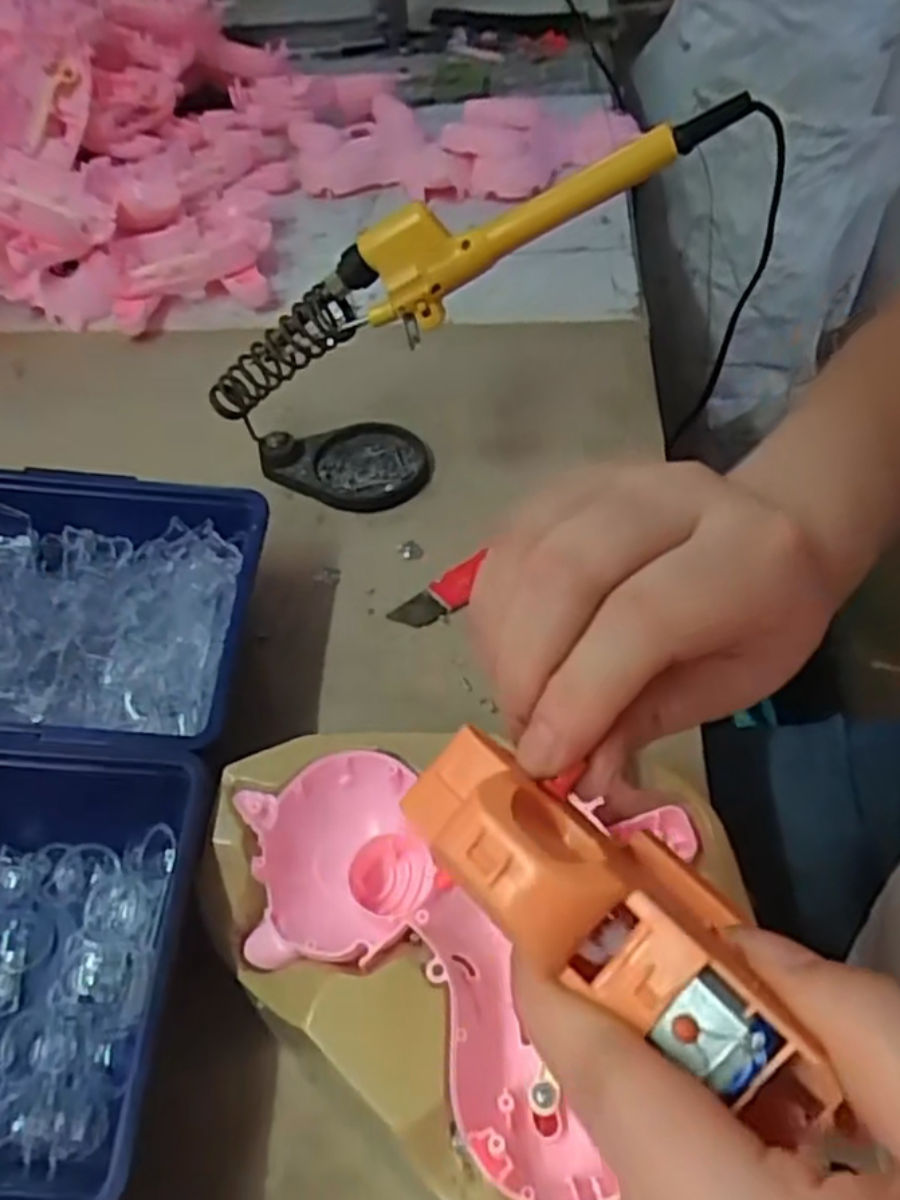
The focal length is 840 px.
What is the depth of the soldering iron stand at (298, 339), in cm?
44.8
